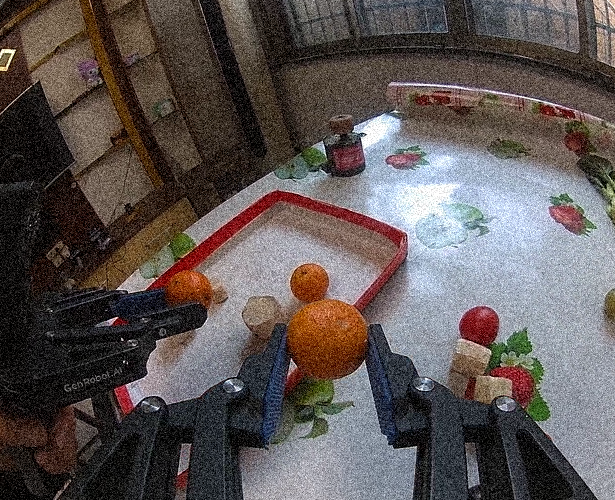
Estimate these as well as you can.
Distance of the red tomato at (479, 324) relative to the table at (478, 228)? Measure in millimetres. 143
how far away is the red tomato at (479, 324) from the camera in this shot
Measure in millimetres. 173
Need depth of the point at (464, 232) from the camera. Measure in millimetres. 274
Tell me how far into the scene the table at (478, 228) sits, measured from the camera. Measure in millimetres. 272
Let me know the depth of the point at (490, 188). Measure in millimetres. 315
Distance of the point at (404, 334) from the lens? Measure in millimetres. 213
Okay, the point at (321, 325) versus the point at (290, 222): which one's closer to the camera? point at (321, 325)
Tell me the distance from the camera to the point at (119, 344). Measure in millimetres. 109
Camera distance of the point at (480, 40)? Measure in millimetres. 859
